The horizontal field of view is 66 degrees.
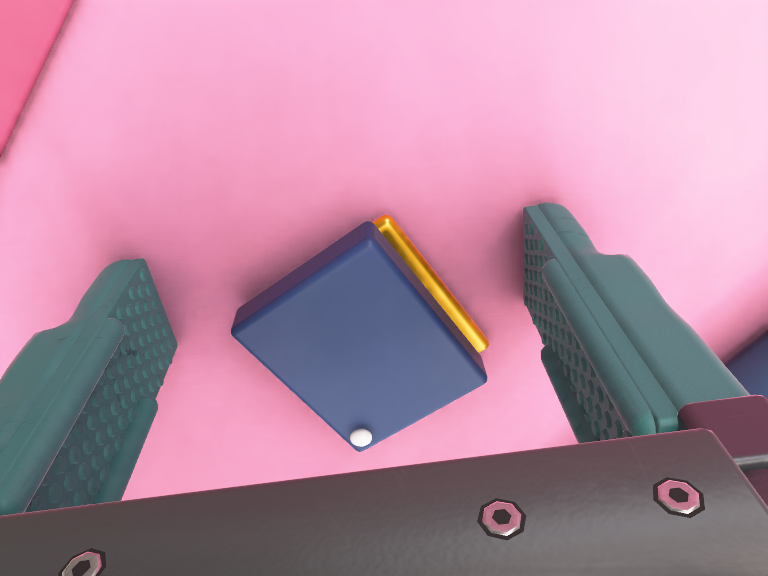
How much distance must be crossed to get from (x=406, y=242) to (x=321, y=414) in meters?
0.052

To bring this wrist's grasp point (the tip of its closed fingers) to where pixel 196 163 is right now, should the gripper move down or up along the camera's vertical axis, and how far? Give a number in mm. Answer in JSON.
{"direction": "up", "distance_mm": 26}

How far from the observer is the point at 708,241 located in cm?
15.3

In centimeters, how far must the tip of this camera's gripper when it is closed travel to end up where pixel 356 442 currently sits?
4.5

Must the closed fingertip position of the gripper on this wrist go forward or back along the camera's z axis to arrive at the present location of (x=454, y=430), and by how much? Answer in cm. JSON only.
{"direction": "forward", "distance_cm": 3.0}

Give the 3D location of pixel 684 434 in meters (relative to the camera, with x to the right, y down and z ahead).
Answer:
(0.034, 0.016, 0.066)

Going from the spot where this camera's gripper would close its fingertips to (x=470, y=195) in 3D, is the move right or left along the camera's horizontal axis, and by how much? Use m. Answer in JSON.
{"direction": "right", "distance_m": 0.032}

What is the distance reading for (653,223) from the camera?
0.489 ft

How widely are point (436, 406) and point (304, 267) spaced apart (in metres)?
0.052

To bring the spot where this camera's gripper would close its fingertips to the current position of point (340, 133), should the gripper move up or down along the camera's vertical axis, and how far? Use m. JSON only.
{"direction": "up", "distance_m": 0.033}

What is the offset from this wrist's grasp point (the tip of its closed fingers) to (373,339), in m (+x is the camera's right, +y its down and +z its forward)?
(0.008, 0.015, -0.007)

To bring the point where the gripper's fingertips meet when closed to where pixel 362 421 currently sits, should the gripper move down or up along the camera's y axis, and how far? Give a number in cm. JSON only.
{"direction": "down", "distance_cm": 3.9}

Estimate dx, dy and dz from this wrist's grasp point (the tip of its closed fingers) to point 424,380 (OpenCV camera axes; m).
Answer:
(0.022, 0.027, 0.001)

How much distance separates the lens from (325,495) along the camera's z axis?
65 mm

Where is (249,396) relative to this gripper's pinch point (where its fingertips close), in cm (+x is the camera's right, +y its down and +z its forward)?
(-2.8, 3.4, 1.9)

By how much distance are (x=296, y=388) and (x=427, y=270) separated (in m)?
0.046

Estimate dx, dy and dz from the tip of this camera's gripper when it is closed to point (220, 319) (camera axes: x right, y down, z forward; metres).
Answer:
(-0.033, 0.011, 0.005)

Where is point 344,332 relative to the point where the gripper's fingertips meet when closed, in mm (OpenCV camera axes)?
(1, 13, -8)

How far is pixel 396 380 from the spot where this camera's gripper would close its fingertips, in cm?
3.0

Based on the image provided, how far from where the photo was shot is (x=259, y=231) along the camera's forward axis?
0.476 ft
